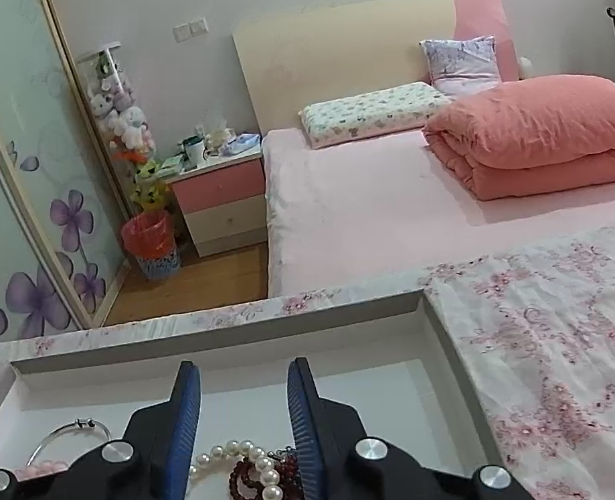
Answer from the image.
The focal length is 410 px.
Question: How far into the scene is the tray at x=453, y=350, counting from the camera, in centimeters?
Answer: Around 20.8 centimeters.

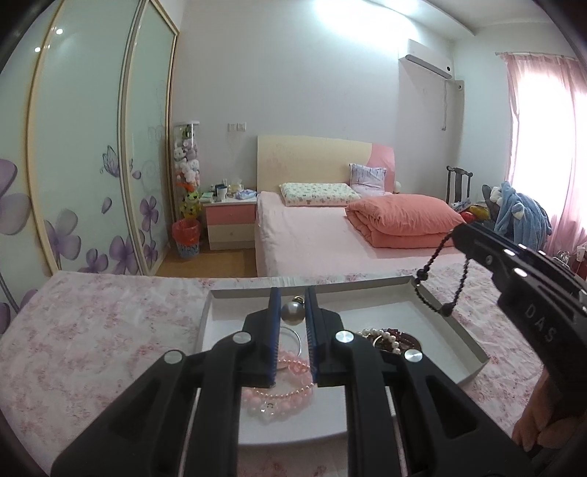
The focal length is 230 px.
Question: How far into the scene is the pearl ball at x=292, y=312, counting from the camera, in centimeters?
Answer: Around 11.9 centimeters.

